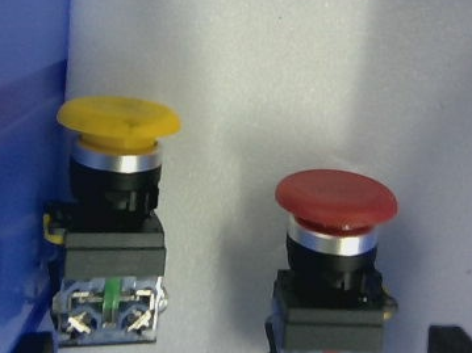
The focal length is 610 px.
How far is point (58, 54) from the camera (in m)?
0.205
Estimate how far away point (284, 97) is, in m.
0.221
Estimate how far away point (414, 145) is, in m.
0.225
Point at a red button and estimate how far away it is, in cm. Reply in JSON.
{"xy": [330, 201], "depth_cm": 19.7}
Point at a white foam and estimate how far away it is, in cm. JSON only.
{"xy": [401, 63], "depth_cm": 21.8}
